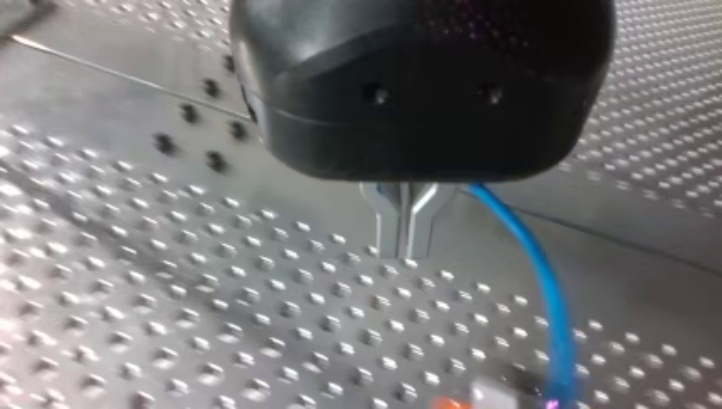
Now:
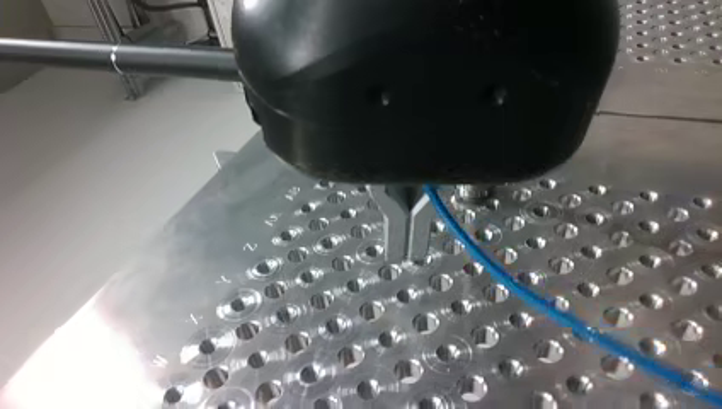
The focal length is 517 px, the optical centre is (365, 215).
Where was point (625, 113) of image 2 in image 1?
[113, 73]
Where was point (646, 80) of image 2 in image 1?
[160, 48]
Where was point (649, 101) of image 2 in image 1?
[143, 67]
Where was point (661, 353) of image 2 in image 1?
out of view
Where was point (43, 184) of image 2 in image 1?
out of view
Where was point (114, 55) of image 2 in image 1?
out of view
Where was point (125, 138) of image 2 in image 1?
out of view
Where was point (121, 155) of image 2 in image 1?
out of view
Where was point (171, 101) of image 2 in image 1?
out of view
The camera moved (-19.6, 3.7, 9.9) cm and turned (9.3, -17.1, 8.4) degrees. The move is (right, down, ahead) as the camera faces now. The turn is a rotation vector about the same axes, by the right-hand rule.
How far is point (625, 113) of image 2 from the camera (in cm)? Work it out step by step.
In image 1: (113, 73)
Lens distortion: small
With the camera's turn undone = (113, 73) rotated by (-9.3, 17.1, -8.4) degrees = (278, 192)
Parallax in x = 278 - 625 = -347 px
Pixels from centre = 278 - 365 = -87 px
Depth = (focal length × move right - pixels from centre × move ahead) / parallax = (517 × (-19.6) - (-87) × 9.9) / (-347) = (-10133.2 - (-861.3)) / (-347) = -9271.9 / (-347) = 26.7 cm
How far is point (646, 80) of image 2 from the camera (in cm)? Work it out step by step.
In image 1: (160, 48)
Lens distortion: small
With the camera's turn undone = (160, 48) rotated by (-9.3, 17.1, -8.4) degrees = (314, 163)
Parallax in x = 314 - 646 = -332 px
Pixels from centre = 314 - 365 = -51 px
Depth = (focal length × move right - pixels from centre × move ahead) / parallax = (517 × (-19.6) - (-51) × 9.9) / (-332) = (-10133.2 - (-504.9)) / (-332) = -9628.3 / (-332) = 29.0 cm
